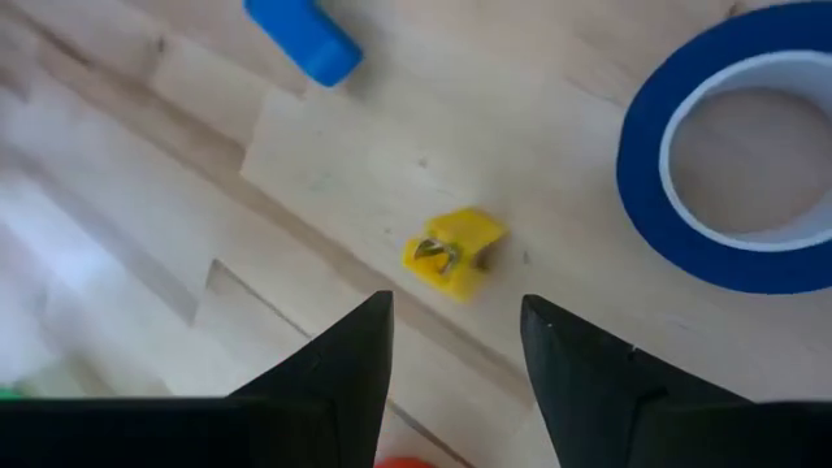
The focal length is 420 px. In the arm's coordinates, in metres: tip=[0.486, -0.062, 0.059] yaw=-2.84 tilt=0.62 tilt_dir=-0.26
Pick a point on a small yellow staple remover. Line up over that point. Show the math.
Small yellow staple remover: at (453, 251)
Going straight down, the gripper lands at: (505, 292)
Error right in the image ≈ -0.005 m
Error up in the image ≈ 0.015 m
Image right, in the arm's axes = (cos(yaw), sin(yaw)) = (cos(-2.84), sin(-2.84)) = (-0.955, -0.297)
Image up, in the arm's axes = (-sin(yaw), cos(yaw)) = (0.297, -0.955)
Move = error right × image right + error up × image up = -0.005 × (-0.955, -0.297) + 0.015 × (0.297, -0.955) = (0.009, -0.013) m
Target = tip + move = (0.486, -0.062) + (0.009, -0.013) = (0.495, -0.075) m
Length of the move = √(0.009² + (-0.013)²) = 0.016 m
Lined up to begin with (within 0.02 m)? 0.016 < 0.02, so yes
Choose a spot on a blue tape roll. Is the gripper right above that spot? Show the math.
Blue tape roll: at (741, 155)
Going straight down, the gripper lands at: (505, 292)
Error right in the image ≈ 0.063 m
Error up in the image ≈ 0.041 m
Image right, in the arm's axes = (cos(yaw), sin(yaw)) = (cos(-2.84), sin(-2.84)) = (-0.955, -0.297)
Image up, in the arm's axes = (-sin(yaw), cos(yaw)) = (0.297, -0.955)
Move = error right × image right + error up × image up = 0.063 × (-0.955, -0.297) + 0.041 × (0.297, -0.955) = (-0.048, -0.058) m
Target = tip + move = (0.486, -0.062) + (-0.048, -0.058) = (0.438, -0.120) m
Length of the move = √((-0.048)² + (-0.058)²) = 0.075 m
Lined up (within 0.02 m)? 0.075 ≥ 0.02, so no
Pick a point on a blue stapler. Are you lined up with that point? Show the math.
Blue stapler: at (303, 38)
Going straight down, the gripper lands at: (505, 292)
Error right in the image ≈ -0.055 m
Error up in the image ≈ 0.083 m
Image right, in the arm's axes = (cos(yaw), sin(yaw)) = (cos(-2.84), sin(-2.84)) = (-0.955, -0.297)
Image up, in the arm's axes = (-sin(yaw), cos(yaw)) = (0.297, -0.955)
Move = error right × image right + error up × image up = -0.055 × (-0.955, -0.297) + 0.083 × (0.297, -0.955) = (0.077, -0.063) m
Target = tip + move = (0.486, -0.062) + (0.077, -0.063) = (0.563, -0.125) m
Length of the move = √(0.077² + (-0.063)²) = 0.099 m
Lined up (within 0.02 m)? 0.099 ≥ 0.02, so no
